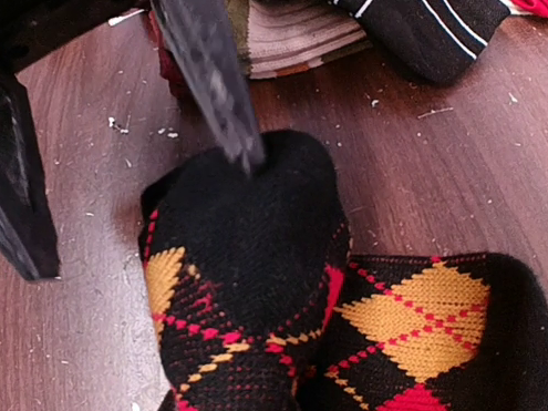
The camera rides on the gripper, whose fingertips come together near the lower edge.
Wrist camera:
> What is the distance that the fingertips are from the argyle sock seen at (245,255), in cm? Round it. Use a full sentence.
The argyle sock seen at (245,255) sits 5 cm from the gripper's fingertips.
